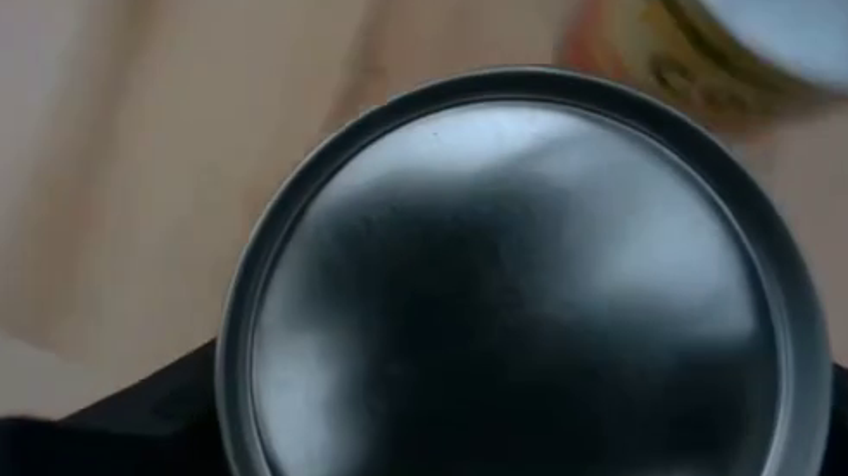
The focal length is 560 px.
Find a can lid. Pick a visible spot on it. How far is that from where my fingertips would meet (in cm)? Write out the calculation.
Where the fingertips would meet: at (497, 325), depth ~ 11.0 cm
Can lid: at (522, 307), depth ~ 6.4 cm
Forward = object depth - fingertip depth = 6.4 - 11.0 = -4.6 cm
Right of the fingertips ~ -0.1 cm
Down from the fingertips ~ -1.0 cm
Straight-line distance = sqrt(forward**2 + right**2 + down**2) = sqrt((-4.6)**2 + (-0.1)**2 + (-1.0)**2) = 4.7 cm
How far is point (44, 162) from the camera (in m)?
0.19
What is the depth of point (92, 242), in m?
0.19
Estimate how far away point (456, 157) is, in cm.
6.8
